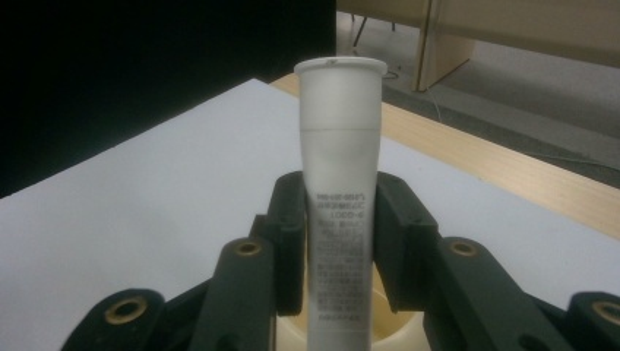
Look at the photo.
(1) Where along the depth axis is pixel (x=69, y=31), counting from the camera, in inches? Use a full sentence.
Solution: Pixel (x=69, y=31) has a depth from the camera of 23.1 inches.
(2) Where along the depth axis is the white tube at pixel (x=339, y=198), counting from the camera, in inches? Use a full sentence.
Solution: The white tube at pixel (x=339, y=198) has a depth from the camera of 3.1 inches.
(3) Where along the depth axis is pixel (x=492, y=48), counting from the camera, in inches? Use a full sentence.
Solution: Pixel (x=492, y=48) has a depth from the camera of 87.1 inches.
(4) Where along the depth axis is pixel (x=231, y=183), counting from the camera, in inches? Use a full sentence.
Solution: Pixel (x=231, y=183) has a depth from the camera of 14.6 inches.
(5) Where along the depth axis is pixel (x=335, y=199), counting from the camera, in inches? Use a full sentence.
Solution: Pixel (x=335, y=199) has a depth from the camera of 3.1 inches.
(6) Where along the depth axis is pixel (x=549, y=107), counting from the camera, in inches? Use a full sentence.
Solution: Pixel (x=549, y=107) has a depth from the camera of 65.6 inches.
